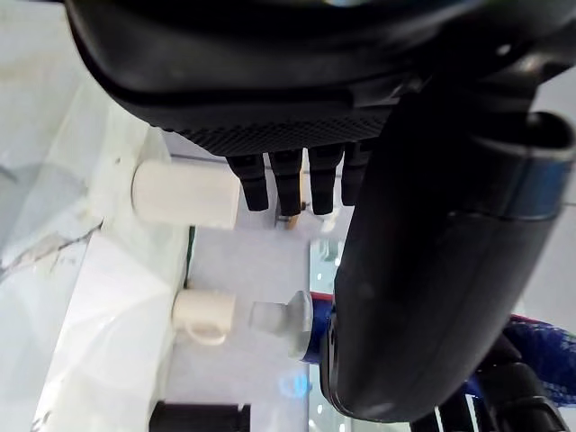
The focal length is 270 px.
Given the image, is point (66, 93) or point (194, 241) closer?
point (66, 93)

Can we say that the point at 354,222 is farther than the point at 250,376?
No

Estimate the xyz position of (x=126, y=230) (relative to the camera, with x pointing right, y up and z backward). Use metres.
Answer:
(-0.204, -0.003, -0.316)

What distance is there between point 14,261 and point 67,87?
0.127 m

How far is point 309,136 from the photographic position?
0.073 metres

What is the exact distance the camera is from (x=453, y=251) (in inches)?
1.61

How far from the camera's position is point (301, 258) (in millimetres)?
713

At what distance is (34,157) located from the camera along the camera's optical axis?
0.569 feet

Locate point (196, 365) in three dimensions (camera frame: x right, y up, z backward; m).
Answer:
(-0.222, -0.290, -0.574)

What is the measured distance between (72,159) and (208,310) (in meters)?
0.405

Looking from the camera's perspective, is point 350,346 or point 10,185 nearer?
point 350,346

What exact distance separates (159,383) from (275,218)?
42.4cm

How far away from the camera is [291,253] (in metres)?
0.712

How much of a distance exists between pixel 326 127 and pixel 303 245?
26.23 inches

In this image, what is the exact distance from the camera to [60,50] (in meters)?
0.205

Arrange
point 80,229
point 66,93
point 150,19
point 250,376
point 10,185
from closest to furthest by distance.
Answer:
point 150,19 → point 10,185 → point 66,93 → point 80,229 → point 250,376

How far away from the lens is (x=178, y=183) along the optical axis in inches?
12.36

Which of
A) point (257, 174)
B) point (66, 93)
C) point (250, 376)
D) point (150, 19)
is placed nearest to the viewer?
point (150, 19)

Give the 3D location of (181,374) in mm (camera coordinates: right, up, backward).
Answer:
(-248, -302, -561)

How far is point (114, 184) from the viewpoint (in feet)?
0.891

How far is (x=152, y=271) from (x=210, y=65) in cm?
45.2

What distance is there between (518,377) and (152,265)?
444 millimetres

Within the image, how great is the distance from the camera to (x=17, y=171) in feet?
0.546
